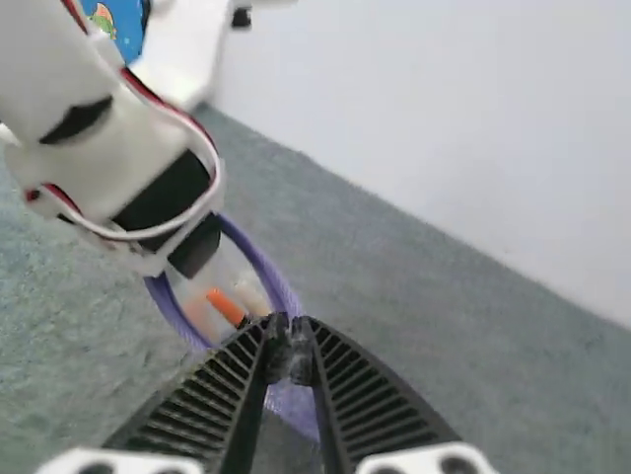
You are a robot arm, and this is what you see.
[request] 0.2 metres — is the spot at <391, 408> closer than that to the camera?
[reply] yes
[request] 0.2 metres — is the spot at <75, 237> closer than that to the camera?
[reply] no
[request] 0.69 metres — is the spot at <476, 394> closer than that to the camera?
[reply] yes
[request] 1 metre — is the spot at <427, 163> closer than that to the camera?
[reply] yes
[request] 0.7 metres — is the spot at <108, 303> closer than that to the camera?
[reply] yes
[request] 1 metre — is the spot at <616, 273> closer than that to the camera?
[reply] yes
